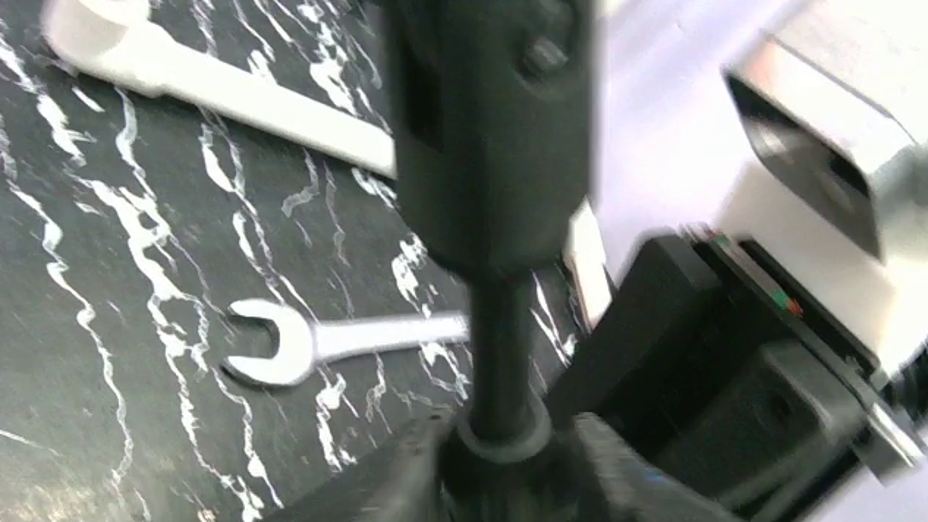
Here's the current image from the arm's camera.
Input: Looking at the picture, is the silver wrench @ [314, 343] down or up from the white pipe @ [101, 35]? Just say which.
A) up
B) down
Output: B
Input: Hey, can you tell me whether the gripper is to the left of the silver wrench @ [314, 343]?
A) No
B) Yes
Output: A
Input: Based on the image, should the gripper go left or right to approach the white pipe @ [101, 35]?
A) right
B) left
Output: B
